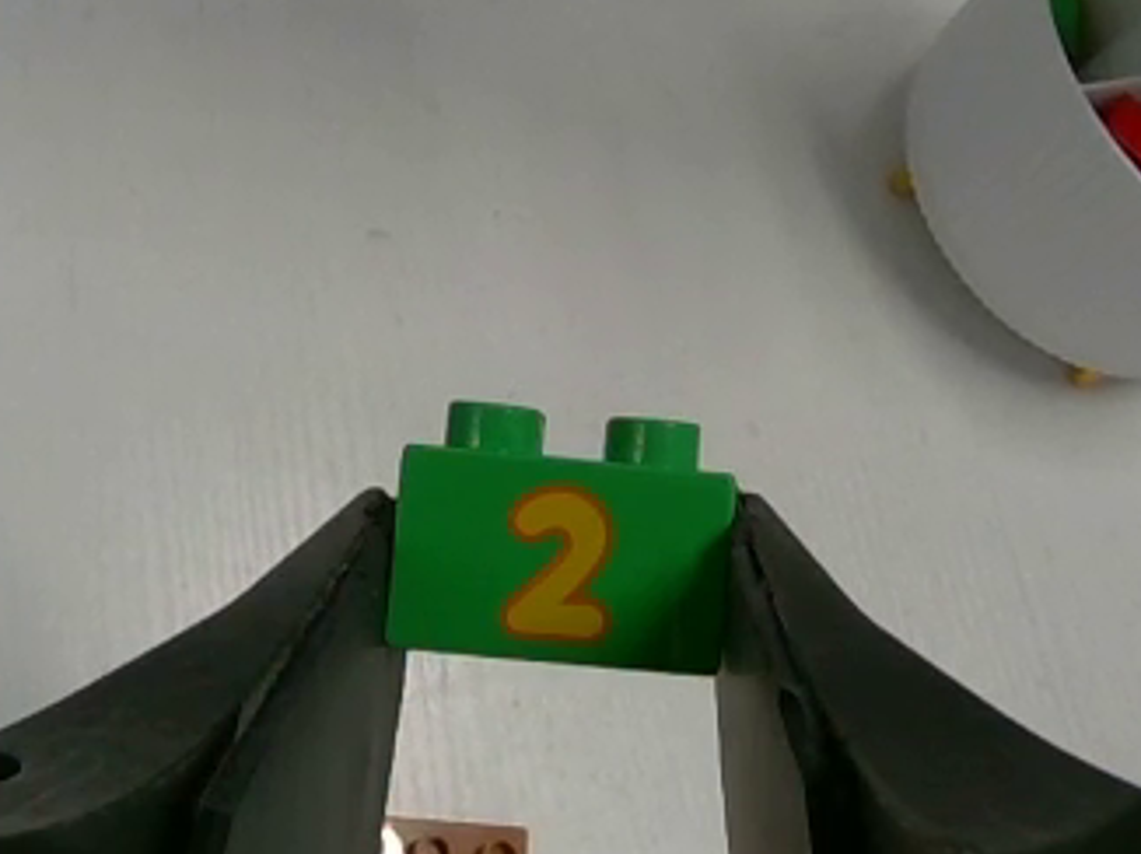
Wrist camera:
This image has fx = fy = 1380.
[request] Ignore everything else; how wide is the green brick at (544, 561)? Tell me briefly.
[reply] About 1.9 cm, judging by the image.
[request] How long would the green brick at (544, 561) be if I held it up to a ruler? Tell me briefly.
[reply] 3.1 cm end to end.
